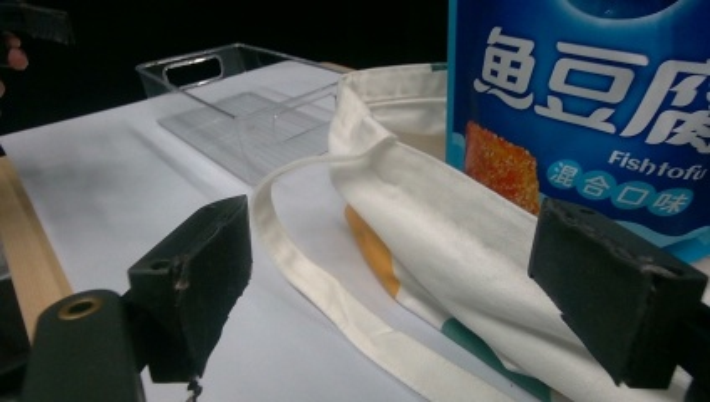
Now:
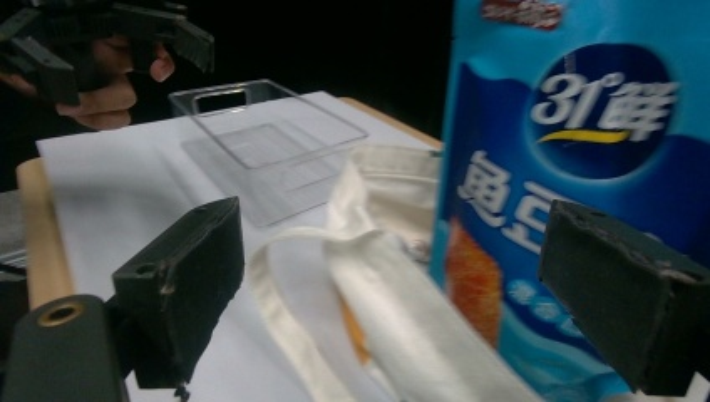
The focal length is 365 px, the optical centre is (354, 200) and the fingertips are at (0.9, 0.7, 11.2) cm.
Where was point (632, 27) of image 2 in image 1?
out of view
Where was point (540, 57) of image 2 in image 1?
out of view
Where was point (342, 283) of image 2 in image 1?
[360, 207]
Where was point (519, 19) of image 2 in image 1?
out of view
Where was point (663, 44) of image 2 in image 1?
out of view
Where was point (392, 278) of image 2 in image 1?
[417, 186]
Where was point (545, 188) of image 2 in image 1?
[580, 45]
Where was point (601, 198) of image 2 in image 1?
[650, 38]
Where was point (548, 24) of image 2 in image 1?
out of view
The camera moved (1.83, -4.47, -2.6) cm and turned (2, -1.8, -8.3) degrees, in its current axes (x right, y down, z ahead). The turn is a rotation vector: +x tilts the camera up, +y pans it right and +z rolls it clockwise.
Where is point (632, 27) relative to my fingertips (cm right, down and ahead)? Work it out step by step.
In image 1: out of view, so can't triangulate
Depth by eye: about 15.4 cm
Right of the camera = (x - centre x) * depth / focal length = (632 - 354) * 15.4 / 365 = 11.7 cm
Down from the camera = (y - centre y) * depth / focal length = (27 - 200) * 15.4 / 365 = -7.3 cm
From the fingertips = (right, down, depth) - fingertips = (11.7, -7.3, 15.4) - (0.9, 0.7, 11.2) = (10.8, -8.0, 4.2) cm
Between the fingers? no
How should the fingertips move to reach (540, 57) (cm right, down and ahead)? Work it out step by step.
In image 1: out of view, so can't triangulate
Depth by eye: about 18.4 cm
Right of the camera = (x - centre x) * depth / focal length = (540 - 354) * 18.4 / 365 = 9.4 cm
Down from the camera = (y - centre y) * depth / focal length = (57 - 200) * 18.4 / 365 = -7.2 cm
From the fingertips = (right, down, depth) - fingertips = (9.4, -7.2, 18.4) - (0.9, 0.7, 11.2) = (8.5, -7.9, 7.2) cm
Between the fingers? no
